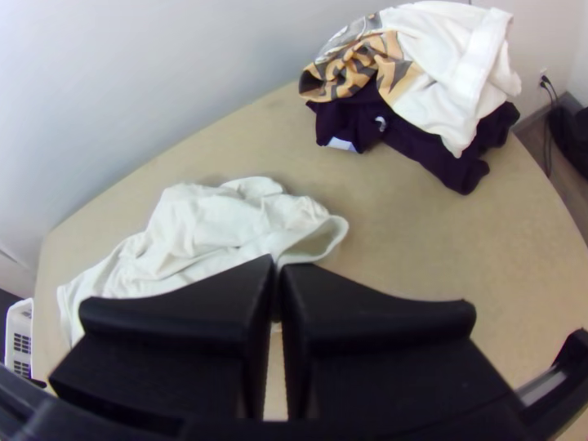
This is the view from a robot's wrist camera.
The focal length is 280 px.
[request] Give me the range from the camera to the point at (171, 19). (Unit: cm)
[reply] 36.4 cm
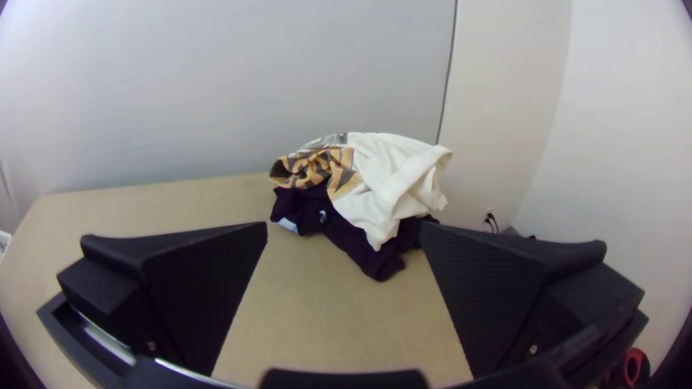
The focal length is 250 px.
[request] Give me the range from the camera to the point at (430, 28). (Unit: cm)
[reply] 55.6 cm
